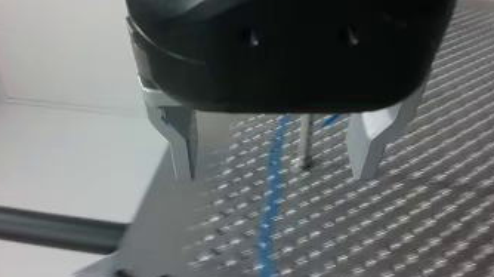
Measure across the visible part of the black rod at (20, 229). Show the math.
Physical size ≈ 2.8 cm
Edges: (19, 242), (24, 210)
Size in the image = √((24 - 19)² + (242 - 210)²) = 32 px
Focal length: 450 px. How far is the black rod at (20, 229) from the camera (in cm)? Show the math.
Depth = focal length · physical size / size in the image = 450 · 2.8 / 32 = 39.4 cm
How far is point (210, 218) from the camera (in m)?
0.363
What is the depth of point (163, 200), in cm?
37.9
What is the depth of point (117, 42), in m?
1.536
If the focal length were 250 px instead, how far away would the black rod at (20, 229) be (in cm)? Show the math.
Depth = focal length · physical size / size in the image = 250 · 2.8 / 32 = 21.9 cm
